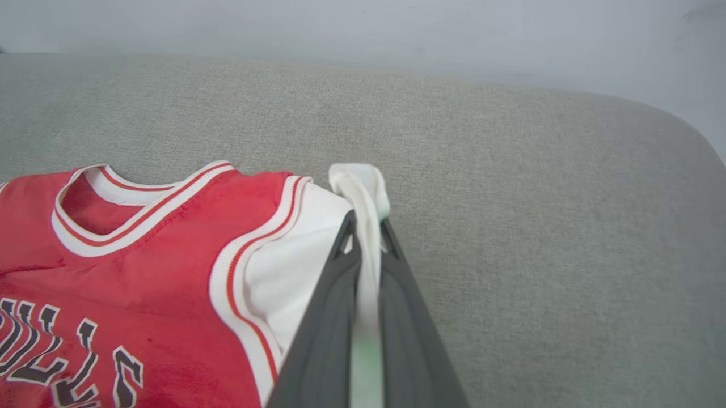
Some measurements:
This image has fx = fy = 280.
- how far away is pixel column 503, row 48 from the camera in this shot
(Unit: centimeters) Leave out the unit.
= 41.6
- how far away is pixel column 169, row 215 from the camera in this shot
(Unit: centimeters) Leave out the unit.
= 19.9
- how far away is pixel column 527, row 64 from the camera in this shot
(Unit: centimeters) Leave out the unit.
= 43.0
